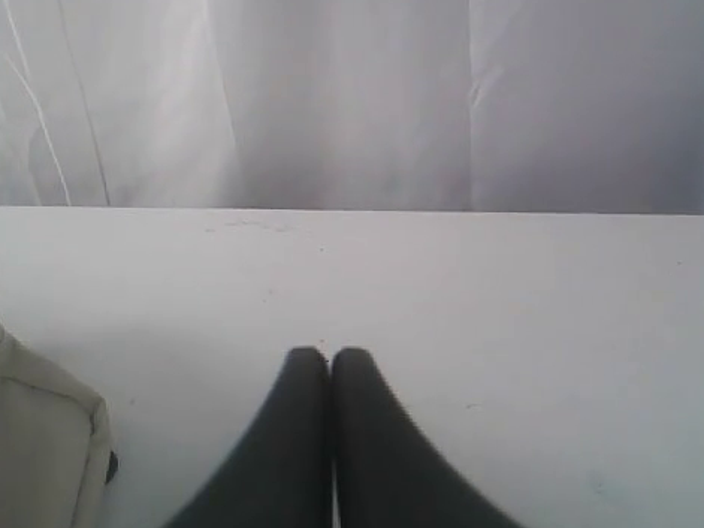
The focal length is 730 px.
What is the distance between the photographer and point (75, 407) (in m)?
0.486

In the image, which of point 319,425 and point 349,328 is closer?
point 319,425

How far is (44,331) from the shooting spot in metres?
0.604

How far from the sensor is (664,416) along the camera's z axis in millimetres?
497

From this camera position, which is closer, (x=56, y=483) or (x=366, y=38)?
(x=56, y=483)

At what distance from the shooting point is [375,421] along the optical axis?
0.094 m

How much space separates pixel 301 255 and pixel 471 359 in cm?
19.8

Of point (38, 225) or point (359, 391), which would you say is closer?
point (359, 391)

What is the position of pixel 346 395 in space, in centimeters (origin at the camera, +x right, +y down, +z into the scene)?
(-0.1, 1.8, 10.1)

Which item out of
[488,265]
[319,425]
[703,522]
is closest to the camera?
[319,425]

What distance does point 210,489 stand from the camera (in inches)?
3.15

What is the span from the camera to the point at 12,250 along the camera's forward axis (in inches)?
27.90

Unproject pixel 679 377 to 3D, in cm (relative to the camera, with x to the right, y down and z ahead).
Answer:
(22.2, 7.6, 52.3)

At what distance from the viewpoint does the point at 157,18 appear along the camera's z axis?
708mm

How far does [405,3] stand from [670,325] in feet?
1.135

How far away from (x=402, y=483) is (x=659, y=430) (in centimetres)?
45.7

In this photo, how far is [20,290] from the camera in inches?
25.74

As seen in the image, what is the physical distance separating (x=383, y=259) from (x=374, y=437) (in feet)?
1.867

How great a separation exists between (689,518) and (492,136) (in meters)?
0.395

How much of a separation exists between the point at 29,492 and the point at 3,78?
533 mm

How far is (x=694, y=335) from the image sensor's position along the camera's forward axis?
1.827 ft

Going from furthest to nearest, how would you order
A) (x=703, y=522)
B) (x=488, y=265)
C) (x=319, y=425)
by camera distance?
(x=488, y=265), (x=703, y=522), (x=319, y=425)

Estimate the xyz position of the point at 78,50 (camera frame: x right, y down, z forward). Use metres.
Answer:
(-0.287, -0.224, 0.750)
